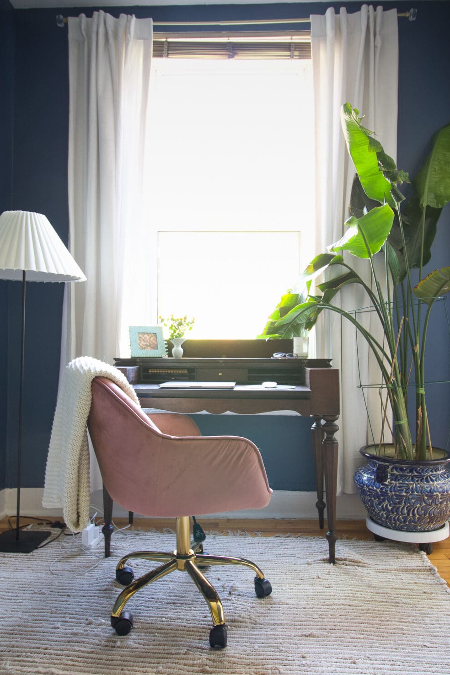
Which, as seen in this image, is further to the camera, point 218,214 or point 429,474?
point 218,214

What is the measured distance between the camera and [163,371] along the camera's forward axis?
237 cm

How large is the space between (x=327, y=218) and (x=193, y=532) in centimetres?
172

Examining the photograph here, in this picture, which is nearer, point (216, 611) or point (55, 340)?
point (216, 611)

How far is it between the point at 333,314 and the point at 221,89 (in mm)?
1505

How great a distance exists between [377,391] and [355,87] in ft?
5.38

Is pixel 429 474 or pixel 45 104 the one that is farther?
pixel 45 104

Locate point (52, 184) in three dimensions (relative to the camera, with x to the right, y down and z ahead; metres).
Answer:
(-1.00, -0.89, 2.80)

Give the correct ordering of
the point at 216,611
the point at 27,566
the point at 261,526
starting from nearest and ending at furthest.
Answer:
the point at 216,611, the point at 27,566, the point at 261,526

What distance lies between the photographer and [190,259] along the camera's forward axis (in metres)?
2.87

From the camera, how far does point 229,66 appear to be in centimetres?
284

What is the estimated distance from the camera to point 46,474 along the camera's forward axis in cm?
159

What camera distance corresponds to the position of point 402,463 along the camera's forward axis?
7.09 feet

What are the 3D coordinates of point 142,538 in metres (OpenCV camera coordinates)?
(-0.40, 0.98, 2.33)

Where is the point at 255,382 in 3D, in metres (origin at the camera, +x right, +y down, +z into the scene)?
(0.15, 0.22, 2.32)

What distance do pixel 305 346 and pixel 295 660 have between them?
1.45 m

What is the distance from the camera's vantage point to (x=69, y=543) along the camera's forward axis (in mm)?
2290

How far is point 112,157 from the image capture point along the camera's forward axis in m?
2.64

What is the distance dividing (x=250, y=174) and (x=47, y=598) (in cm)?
237

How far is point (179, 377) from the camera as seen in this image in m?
2.36

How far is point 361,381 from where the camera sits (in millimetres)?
2544

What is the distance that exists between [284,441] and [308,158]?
5.45ft

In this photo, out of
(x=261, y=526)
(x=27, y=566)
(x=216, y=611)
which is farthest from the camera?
(x=261, y=526)
